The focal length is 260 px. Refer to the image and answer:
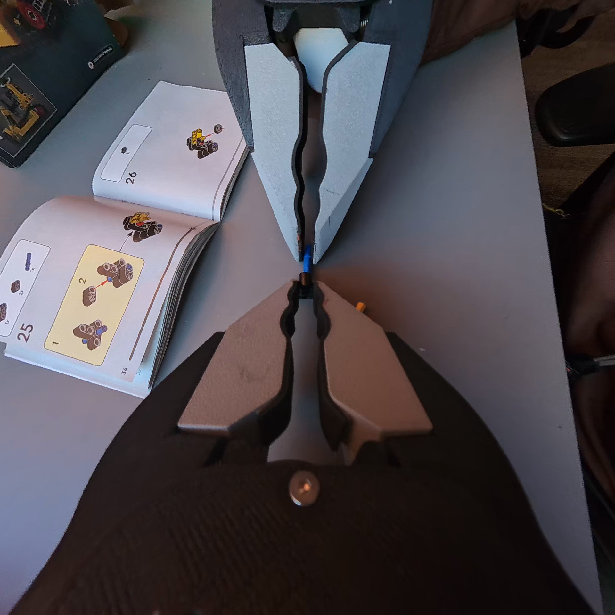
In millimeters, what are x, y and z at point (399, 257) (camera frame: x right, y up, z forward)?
(60, 32, 167)

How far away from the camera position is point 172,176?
0.18 m

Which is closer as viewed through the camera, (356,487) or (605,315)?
(356,487)

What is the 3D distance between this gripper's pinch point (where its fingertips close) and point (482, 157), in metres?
0.16

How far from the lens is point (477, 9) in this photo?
0.20 metres

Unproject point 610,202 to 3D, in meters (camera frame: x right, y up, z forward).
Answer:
(0.236, 0.082, 0.202)

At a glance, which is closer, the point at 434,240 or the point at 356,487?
the point at 356,487

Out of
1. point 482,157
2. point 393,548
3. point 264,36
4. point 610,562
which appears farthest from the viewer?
point 610,562

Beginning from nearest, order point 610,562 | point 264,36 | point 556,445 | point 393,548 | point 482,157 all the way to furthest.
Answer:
point 393,548, point 264,36, point 556,445, point 482,157, point 610,562

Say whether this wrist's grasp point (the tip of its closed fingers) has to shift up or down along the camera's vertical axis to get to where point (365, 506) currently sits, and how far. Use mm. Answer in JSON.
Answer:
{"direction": "down", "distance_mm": 51}

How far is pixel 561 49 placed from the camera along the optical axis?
1142mm

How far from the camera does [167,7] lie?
25.3 cm

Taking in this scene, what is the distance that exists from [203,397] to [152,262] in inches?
4.37

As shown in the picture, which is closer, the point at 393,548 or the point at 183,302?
the point at 393,548

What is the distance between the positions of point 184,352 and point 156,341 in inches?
0.67

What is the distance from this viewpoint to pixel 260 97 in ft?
0.40

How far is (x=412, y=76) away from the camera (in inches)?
4.35

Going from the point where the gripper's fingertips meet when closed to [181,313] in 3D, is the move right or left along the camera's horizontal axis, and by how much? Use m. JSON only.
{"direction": "left", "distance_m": 0.079}

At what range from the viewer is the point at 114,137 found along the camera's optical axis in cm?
20.9

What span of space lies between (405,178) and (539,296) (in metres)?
0.11

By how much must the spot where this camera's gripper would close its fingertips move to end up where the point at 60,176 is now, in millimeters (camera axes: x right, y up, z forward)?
(-190, 86, 47)

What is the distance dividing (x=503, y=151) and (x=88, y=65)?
34.0cm

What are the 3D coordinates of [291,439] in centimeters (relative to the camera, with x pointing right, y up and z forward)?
(-0.9, -7.1, 14.0)

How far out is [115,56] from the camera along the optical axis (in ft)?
0.76

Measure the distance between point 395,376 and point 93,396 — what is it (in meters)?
0.17

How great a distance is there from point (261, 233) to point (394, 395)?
0.14 metres

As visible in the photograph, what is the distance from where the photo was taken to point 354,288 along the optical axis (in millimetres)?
162
